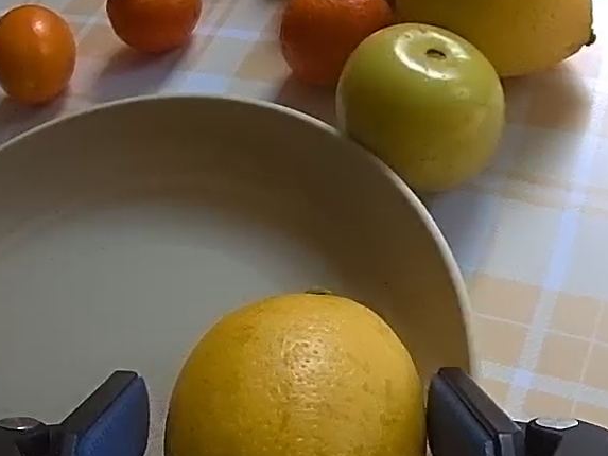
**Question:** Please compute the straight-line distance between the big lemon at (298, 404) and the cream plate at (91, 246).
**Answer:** 5.4 in

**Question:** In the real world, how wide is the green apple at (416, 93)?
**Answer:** 1.9 in

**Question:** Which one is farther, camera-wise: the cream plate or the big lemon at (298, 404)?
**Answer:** the cream plate

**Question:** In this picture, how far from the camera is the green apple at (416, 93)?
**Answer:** 8.1 in

